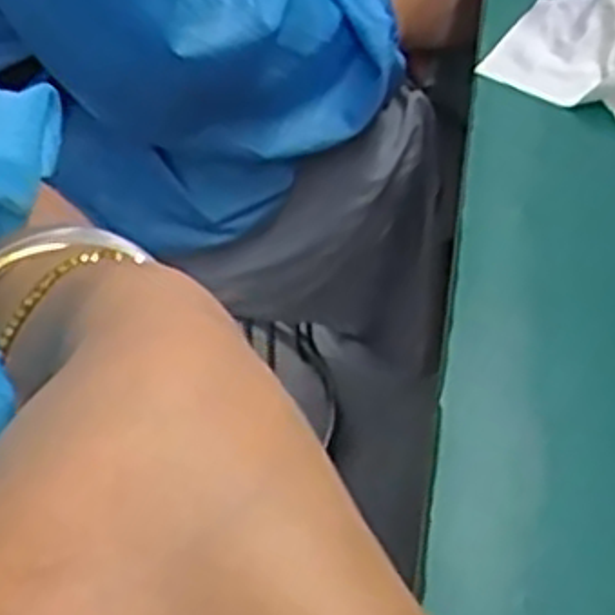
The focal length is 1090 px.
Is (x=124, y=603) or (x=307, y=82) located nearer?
(x=124, y=603)

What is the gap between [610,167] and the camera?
52.6 centimetres

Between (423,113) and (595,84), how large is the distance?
0.315 meters

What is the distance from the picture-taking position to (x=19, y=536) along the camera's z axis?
0.435 ft

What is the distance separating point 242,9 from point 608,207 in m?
0.244

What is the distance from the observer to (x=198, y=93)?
2.077 ft

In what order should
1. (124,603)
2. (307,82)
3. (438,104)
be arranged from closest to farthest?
(124,603) < (307,82) < (438,104)

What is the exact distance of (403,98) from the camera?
814mm

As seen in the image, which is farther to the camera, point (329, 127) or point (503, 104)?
point (329, 127)

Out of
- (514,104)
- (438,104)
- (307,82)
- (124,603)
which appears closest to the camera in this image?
(124,603)

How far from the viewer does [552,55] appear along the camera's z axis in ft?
1.776

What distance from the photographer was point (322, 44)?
706 mm

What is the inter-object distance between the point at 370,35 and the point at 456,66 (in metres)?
0.093

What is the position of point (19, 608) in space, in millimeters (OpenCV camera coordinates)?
(-33, 34, 127)

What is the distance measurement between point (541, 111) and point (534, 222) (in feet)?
0.195

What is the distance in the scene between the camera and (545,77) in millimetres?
535

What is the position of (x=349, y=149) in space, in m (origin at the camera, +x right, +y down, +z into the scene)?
(0.031, -0.119, 0.816)

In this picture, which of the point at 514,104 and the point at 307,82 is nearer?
the point at 514,104

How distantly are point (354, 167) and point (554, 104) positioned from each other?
0.309 meters

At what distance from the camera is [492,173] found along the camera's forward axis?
0.556m

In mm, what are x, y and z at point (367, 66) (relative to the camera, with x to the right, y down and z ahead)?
(40, -163, 729)

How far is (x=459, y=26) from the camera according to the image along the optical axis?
0.767m

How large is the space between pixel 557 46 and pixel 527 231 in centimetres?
9.6
